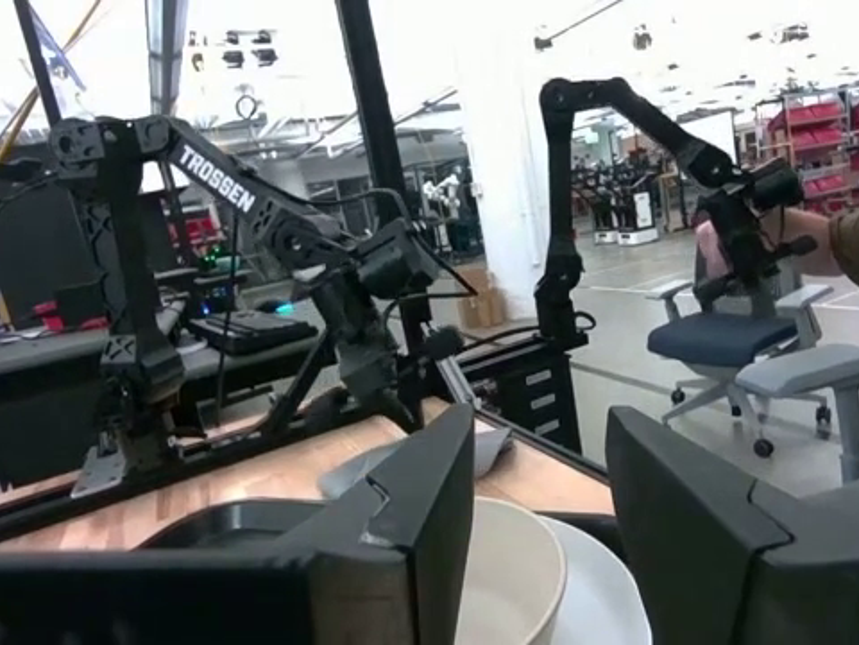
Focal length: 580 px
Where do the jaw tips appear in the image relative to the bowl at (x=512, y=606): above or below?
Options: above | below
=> above
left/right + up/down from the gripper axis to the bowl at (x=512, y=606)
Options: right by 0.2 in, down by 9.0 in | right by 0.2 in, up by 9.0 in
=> right by 0.2 in, down by 9.0 in
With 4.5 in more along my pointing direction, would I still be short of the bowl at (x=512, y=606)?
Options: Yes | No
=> Yes
